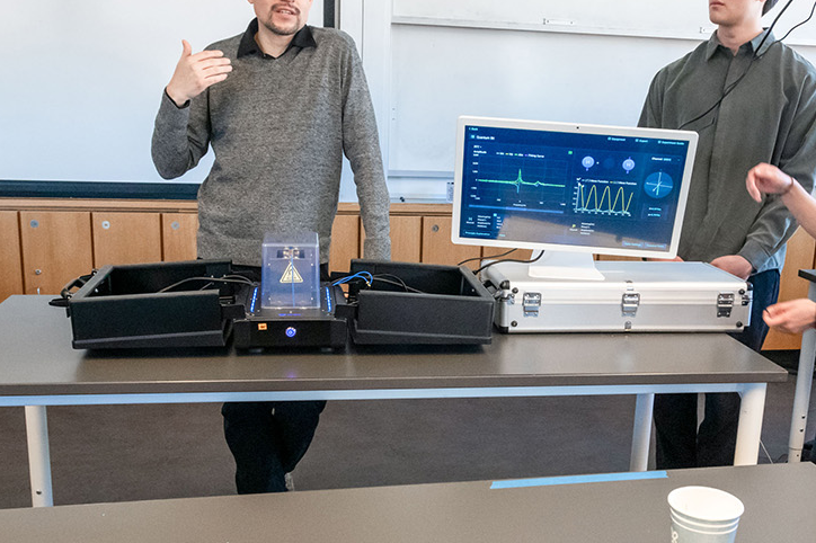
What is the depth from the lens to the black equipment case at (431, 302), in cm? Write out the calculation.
Opposite edges: (352, 302), (495, 307)
Actual span across the line of sight ~ 31.1 cm
Span in the image = sqrt((495 - 352)**2 + (307 - 302)**2) = 143 px
Focal length ~ 940 px
Distance = focal length * actual span / span in the image = 940 * 31.1 / 143 = 204.4 cm
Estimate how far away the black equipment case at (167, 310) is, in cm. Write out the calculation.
Opposite edges: (52, 304), (239, 301)
Actual span across the line of sight ~ 39.4 cm
Span in the image = sqrt((239 - 52)**2 + (304 - 301)**2) = 187 px
Distance = focal length * actual span / span in the image = 940 * 39.4 / 187 = 198.1 cm
